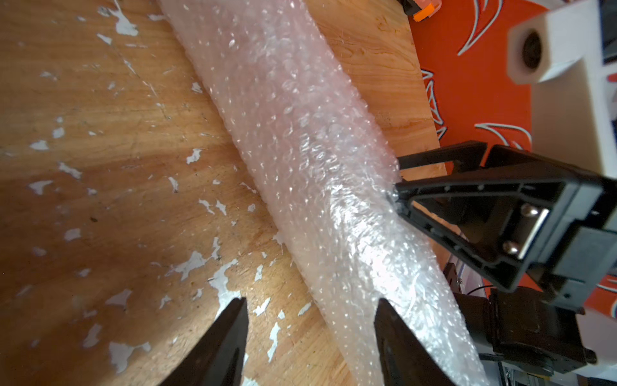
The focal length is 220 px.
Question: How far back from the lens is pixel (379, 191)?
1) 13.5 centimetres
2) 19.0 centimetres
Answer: 1

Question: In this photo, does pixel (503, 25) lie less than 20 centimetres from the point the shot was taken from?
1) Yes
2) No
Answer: 2

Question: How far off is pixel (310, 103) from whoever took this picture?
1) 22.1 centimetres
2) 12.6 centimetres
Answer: 2

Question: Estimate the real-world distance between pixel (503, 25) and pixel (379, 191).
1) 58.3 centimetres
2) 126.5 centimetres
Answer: 1

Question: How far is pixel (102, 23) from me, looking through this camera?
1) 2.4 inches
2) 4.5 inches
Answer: 2

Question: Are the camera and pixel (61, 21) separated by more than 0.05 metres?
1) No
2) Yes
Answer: 2

